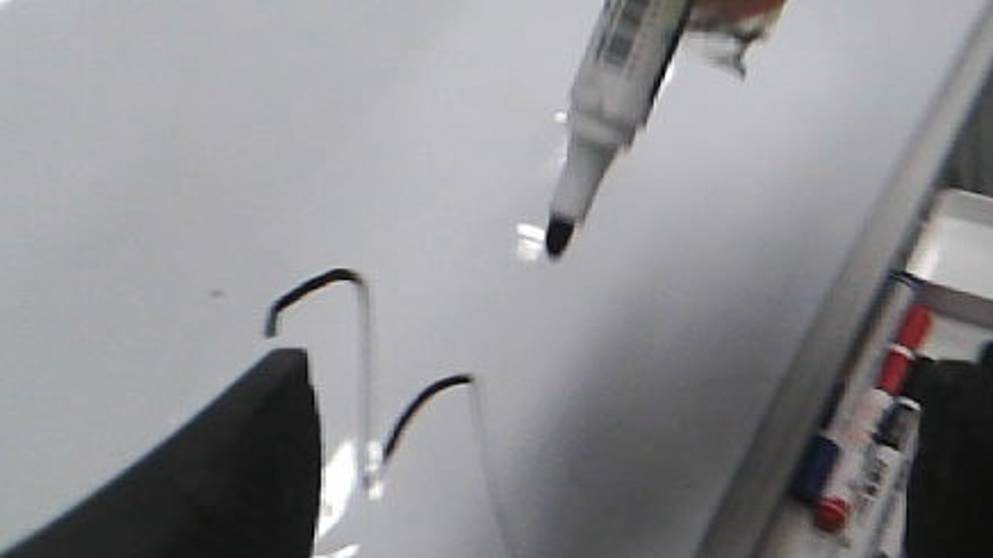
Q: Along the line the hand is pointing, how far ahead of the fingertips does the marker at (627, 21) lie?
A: about 7.8 centimeters
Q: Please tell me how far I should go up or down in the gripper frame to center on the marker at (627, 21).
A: up by 2.2 centimeters
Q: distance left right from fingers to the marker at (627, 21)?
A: right by 0.3 centimeters
